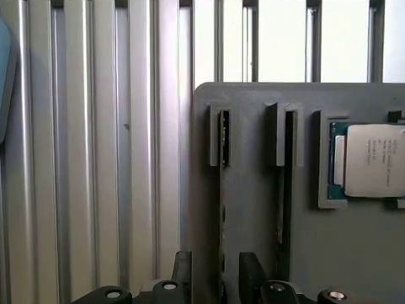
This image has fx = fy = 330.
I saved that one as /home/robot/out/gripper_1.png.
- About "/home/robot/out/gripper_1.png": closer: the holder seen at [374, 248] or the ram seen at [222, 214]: The ram
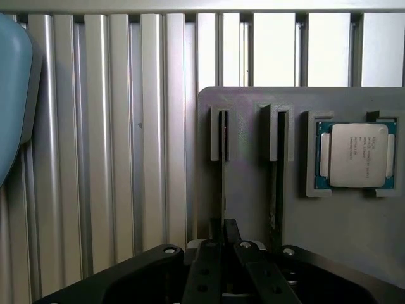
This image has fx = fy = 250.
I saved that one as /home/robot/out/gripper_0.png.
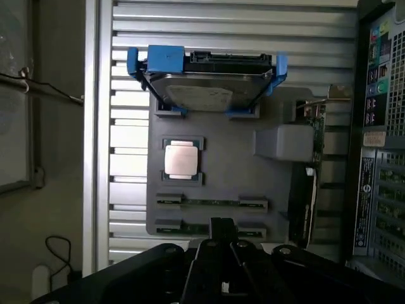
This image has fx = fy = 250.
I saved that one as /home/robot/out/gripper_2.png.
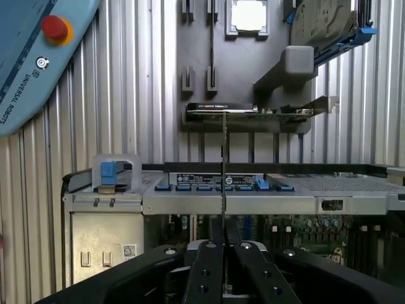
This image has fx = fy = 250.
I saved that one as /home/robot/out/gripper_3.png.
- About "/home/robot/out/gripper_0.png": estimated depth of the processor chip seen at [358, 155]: 16.2 centimeters
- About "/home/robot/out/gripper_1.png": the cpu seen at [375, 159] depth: 19.4 centimeters
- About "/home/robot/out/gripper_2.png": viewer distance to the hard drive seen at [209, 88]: 21.5 centimeters
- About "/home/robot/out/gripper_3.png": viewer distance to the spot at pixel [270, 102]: 38.4 centimeters
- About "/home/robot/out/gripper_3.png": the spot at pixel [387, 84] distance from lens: 39.6 centimeters
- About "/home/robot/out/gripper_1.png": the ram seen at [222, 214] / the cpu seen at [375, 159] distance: 9.5 centimeters
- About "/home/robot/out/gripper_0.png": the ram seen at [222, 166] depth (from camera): 15.5 centimeters
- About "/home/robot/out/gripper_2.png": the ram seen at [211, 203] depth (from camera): 33.8 centimeters
